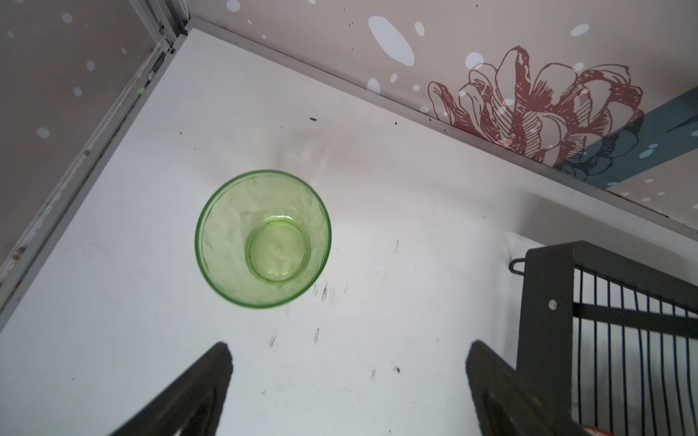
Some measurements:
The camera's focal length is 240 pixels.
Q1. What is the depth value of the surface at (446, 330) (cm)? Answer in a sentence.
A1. The depth at the surface at (446, 330) is 25.3 centimeters.

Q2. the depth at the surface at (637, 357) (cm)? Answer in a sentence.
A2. Relative to the camera, the surface at (637, 357) sits at a depth of 27.3 centimeters.

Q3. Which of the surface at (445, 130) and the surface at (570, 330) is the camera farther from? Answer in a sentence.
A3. Between the surface at (445, 130) and the surface at (570, 330), the more distant from the lens is the surface at (445, 130).

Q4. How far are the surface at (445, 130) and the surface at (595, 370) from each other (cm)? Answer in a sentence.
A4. The direct distance between the surface at (445, 130) and the surface at (595, 370) works out to 29.9 centimeters.

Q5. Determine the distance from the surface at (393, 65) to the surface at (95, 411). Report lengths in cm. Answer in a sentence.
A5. In the real scene, the surface at (393, 65) and the surface at (95, 411) are separated by 41.2 centimeters, point to point.

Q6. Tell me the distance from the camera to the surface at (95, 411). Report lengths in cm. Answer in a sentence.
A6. The range from the camera to the surface at (95, 411) is 19.1 centimeters.

